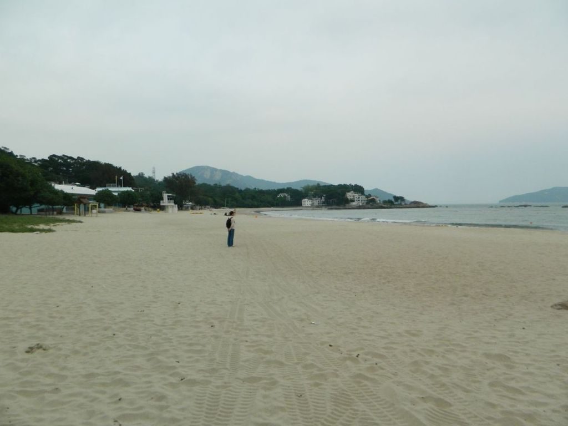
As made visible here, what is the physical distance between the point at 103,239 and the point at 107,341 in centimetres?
1341

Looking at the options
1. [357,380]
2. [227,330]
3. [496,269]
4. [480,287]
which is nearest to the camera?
[357,380]

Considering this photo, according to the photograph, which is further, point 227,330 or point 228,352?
point 227,330

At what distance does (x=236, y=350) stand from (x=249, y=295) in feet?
9.52

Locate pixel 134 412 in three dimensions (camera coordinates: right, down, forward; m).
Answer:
(-1.26, 1.69, 3.09)

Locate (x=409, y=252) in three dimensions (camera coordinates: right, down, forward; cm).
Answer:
(490, 153, 1431)

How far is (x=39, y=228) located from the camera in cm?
2008

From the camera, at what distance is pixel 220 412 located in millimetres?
3148

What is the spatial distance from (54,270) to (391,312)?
320 inches

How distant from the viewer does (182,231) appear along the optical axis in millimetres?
24531

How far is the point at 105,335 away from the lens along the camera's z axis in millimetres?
4898

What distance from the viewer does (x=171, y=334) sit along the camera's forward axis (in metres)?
5.03

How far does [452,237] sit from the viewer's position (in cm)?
2058

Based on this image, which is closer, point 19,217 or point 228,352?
point 228,352

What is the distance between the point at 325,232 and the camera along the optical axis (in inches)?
957

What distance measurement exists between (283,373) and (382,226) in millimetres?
29374

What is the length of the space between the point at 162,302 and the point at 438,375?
473 cm

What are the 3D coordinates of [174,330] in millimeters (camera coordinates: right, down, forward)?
(-1552, 1662, 5195)

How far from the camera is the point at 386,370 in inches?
159

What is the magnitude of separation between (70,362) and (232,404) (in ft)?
6.62

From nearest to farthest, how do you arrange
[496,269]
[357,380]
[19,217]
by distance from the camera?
1. [357,380]
2. [496,269]
3. [19,217]

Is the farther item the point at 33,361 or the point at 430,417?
the point at 33,361

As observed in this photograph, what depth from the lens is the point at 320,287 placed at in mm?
8406
